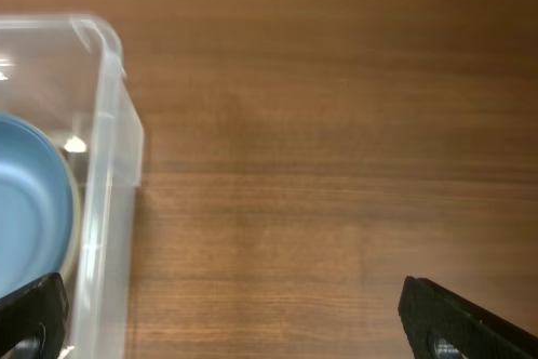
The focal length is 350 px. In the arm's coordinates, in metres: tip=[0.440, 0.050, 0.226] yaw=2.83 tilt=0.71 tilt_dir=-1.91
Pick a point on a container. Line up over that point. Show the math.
Container: at (30, 66)
Where the gripper would land: (236, 273)
Error right in the image: about -0.165 m
Error up in the image: about 0.157 m
Image right, in the arm's axes = (cos(yaw), sin(yaw)) = (cos(2.83), sin(2.83)) = (-0.952, 0.307)
Image up, in the arm's axes = (-sin(yaw), cos(yaw)) = (-0.307, -0.952)
Move = error right * image right + error up * image up = -0.165 * (-0.952, 0.307) + 0.157 * (-0.307, -0.952) = (0.109, -0.200) m
Target = tip + move = (0.440, 0.050) + (0.109, -0.200) = (0.549, -0.150) m
Length of the move = sqrt(0.109^2 + (-0.200)^2) = 0.228 m
Lined up to begin with (within 0.02 m)? 0.228 >= 0.02, so no
